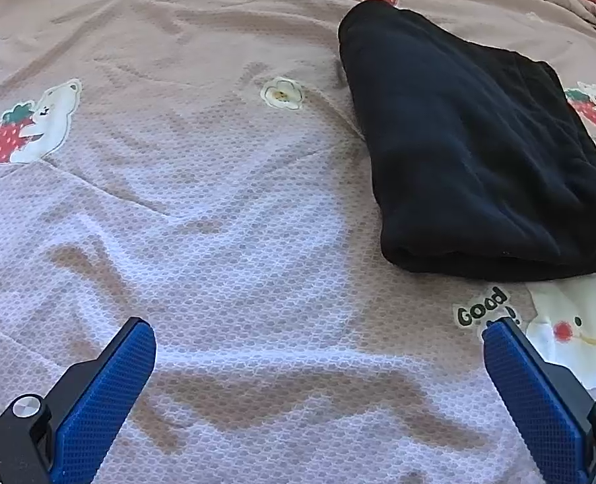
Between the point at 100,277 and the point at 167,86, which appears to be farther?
the point at 167,86

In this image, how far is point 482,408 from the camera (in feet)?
0.638

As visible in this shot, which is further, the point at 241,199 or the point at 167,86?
the point at 167,86

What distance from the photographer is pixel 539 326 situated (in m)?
0.224

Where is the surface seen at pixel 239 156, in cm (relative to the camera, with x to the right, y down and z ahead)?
(-4.1, -5.9, 27.5)

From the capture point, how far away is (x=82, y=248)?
0.735 ft

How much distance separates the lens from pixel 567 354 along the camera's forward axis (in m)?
0.215

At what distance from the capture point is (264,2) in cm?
37.7

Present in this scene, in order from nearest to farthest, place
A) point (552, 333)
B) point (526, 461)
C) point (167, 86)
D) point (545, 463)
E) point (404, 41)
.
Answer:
point (545, 463) < point (526, 461) < point (552, 333) < point (404, 41) < point (167, 86)

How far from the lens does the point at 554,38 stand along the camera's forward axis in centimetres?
43.8

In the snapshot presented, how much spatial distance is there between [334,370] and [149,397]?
3.67 inches

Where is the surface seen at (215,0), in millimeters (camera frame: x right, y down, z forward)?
(-91, -256, 373)

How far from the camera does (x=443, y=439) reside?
0.606 ft

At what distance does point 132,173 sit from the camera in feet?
0.850

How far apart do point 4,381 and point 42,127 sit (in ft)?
0.668

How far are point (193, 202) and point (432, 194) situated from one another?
14.5 cm

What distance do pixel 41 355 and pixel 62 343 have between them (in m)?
0.015

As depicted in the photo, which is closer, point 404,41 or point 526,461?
point 526,461

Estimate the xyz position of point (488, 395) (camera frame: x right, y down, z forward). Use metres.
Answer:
(0.106, 0.089, 0.200)

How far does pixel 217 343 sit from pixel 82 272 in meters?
0.092

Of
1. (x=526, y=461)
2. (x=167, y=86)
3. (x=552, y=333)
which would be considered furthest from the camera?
(x=167, y=86)

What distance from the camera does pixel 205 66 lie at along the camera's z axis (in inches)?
12.68

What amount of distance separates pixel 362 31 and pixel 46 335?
0.313 meters
